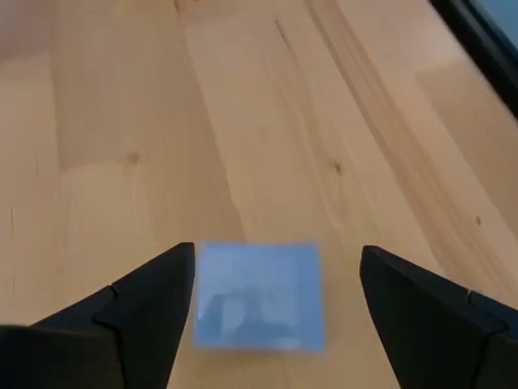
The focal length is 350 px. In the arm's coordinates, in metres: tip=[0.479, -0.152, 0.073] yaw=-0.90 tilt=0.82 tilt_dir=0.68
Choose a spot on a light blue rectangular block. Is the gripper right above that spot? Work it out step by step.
Light blue rectangular block: at (258, 311)
Where the gripper would land: (269, 290)
Gap right in the image ≈ -0.005 m
Gap up in the image ≈ -0.009 m
Image right, in the arm's axes = (cos(yaw), sin(yaw)) = (cos(-0.90), sin(-0.90)) = (0.622, -0.783)
Image up, in the arm's axes = (-sin(yaw), cos(yaw)) = (0.783, 0.622)
Move = gap right × image right + gap up × image up = -0.005 × (0.622, -0.783) + (-0.009) × (0.783, 0.622) = (-0.010, -0.002) m
Goal = tip + move = (0.479, -0.152) + (-0.010, -0.002) = (0.469, -0.154) m
Distance to move = √((-0.010)² + (-0.002)²) = 0.010 m
Lined up (within 0.02 m)? 0.010 < 0.02, so yes
